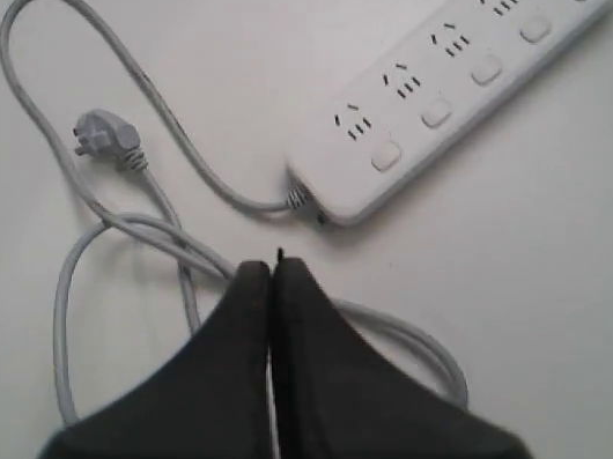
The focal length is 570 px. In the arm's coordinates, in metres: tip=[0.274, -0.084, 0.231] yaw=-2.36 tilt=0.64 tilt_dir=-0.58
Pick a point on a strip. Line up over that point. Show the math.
Strip: pixel (455, 71)
Where the gripper would land: (330, 325)
Error right in the picture: about 0.085 m
Error up in the picture: about 0.158 m
Picture right, in the arm's axes = (cos(yaw), sin(yaw)) = (cos(-2.36), sin(-2.36)) = (-0.710, -0.704)
Picture up, in the arm's axes = (-sin(yaw), cos(yaw)) = (0.704, -0.710)
Move = error right * picture right + error up * picture up = 0.085 * (-0.710, -0.704) + 0.158 * (0.704, -0.710) = (0.051, -0.172) m
Goal = tip + move = (0.274, -0.084) + (0.051, -0.172) = (0.325, -0.256) m
Distance to move = sqrt(0.051^2 + (-0.172)^2) = 0.179 m
Already lined up (within 0.02 m)? 0.179 >= 0.02, so no
